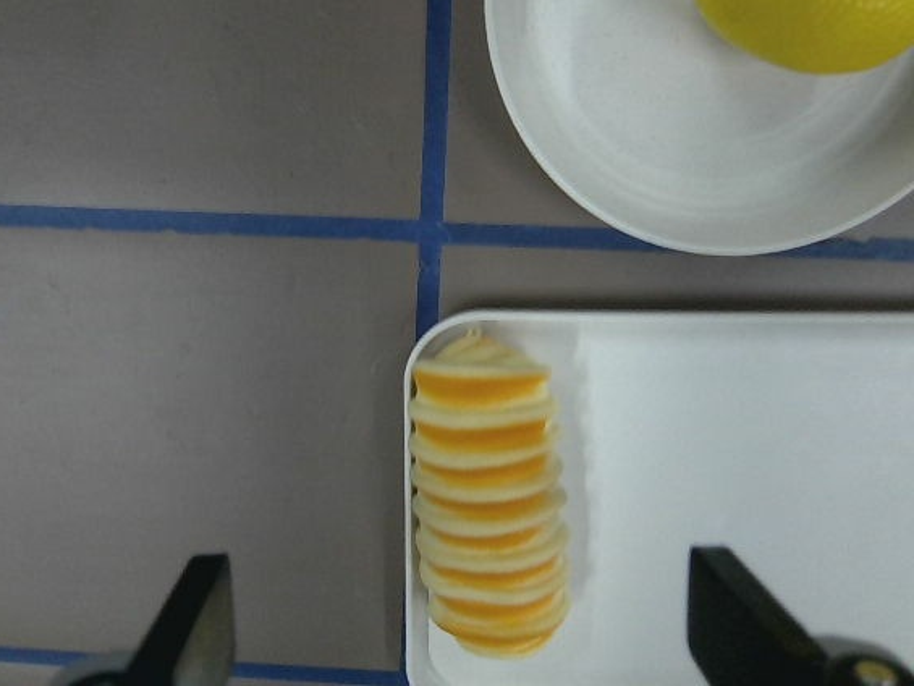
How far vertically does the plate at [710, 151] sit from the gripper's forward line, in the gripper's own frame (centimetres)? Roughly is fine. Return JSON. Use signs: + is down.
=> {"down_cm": -10}
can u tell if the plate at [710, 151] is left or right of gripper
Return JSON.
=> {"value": "right"}
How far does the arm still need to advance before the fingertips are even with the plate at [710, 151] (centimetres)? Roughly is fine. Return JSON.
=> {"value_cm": 16}
